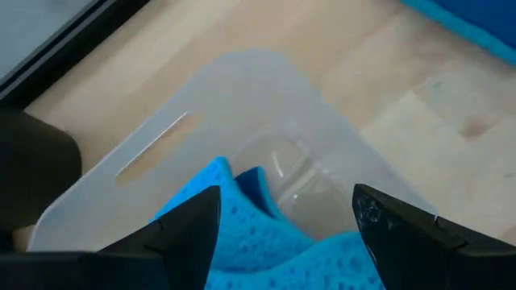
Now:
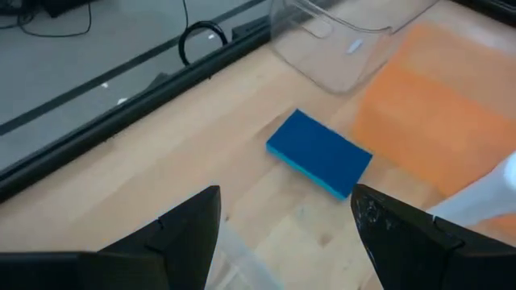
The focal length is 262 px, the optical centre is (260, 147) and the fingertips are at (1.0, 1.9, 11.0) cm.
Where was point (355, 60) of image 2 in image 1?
out of view
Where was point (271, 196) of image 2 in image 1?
[386, 61]
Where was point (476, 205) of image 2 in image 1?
out of view
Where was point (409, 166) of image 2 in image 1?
out of view
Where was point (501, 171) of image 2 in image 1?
out of view
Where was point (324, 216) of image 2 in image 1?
[478, 94]
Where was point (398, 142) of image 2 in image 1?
out of view
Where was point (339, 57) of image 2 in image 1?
out of view
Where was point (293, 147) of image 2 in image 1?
out of view
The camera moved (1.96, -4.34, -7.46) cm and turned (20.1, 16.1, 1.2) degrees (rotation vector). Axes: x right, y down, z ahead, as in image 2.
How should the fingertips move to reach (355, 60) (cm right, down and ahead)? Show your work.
Match in image 1: out of view, so can't triangulate
Estimated depth ≈ 29.8 cm
Right of the camera ≈ 11.0 cm
Down from the camera ≈ -10.1 cm
From the fingertips = (right, down, depth) - fingertips = (11.0, -10.1, 29.8) - (1.0, 1.9, 11.0) = (10.0, -12.0, 18.8) cm
Between the fingers? no
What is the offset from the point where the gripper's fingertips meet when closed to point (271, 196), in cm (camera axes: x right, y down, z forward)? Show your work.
Match in image 1: (386, 61)
Lens distortion: small
Without the rotation = (386, 61) rotated by (-20.1, -16.1, -1.2) degrees = (299, 158)
Shift in y = 158 - 196 = -38 px
Pixels from centre = 158 - 147 = 11 px
Depth = (focal length · move down - pixels from centre · move ahead) / shift = (262 · (-4.34) - 11 · (-7.46)) / (-38) = (-1137.08 - (-82.06)) / (-38) = -1055.02 / (-38) = 27.8 cm
Right of the camera = (x - centre x) · depth / focal length = (271 - 260) · 27.8 / 262 = 1.2 cm
Down from the camera = (y - centre y) · depth / focal length = (196 - 147) · 27.8 / 262 = 5.2 cm
From the fingertips = (right, down, depth) - fingertips = (1.2, 5.2, 27.8) - (1.0, 1.9, 11.0) = (0.2, 3.3, 16.8) cm
Between the fingers? no
